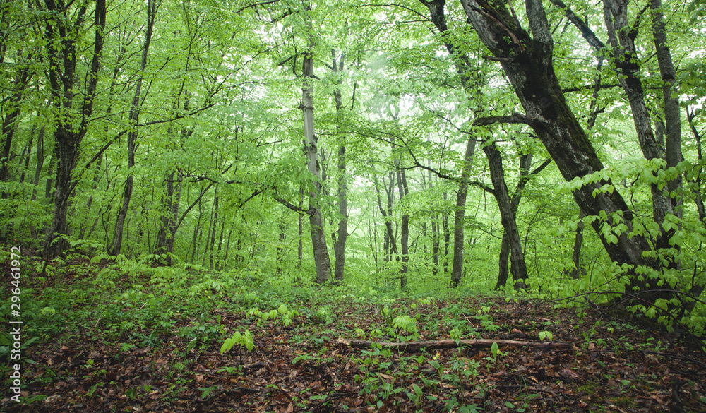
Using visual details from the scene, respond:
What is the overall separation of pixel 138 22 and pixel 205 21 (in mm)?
3005

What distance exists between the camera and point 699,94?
3.54m

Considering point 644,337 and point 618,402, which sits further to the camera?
point 644,337

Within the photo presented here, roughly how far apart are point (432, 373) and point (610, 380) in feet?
5.29

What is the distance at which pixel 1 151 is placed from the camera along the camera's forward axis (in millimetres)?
11656

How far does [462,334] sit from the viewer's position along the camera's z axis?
13.0 feet

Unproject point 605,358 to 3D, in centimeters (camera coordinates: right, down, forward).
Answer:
(271, 163, 316)

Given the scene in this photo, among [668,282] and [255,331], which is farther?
[255,331]

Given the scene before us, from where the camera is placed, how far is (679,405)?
2287 mm

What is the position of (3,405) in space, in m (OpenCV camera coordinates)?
(-2.88, 1.64, 2.42)

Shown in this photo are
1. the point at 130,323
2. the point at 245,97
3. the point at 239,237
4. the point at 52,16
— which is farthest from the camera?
the point at 239,237

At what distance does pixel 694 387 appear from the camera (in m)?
2.55

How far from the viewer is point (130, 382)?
2.99 metres

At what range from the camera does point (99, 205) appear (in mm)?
13031

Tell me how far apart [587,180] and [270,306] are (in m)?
5.11

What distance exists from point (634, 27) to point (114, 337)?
9669 millimetres

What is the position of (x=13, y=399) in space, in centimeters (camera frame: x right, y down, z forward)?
(-289, 164, 250)

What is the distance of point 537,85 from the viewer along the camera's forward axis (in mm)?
4004

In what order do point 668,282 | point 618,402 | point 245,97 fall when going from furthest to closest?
point 245,97 → point 668,282 → point 618,402

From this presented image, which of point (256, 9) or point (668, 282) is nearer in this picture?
point (668, 282)

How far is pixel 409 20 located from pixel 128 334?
32.8 ft

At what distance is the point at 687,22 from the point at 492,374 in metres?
9.84

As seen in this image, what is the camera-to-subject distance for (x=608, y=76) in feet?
17.0
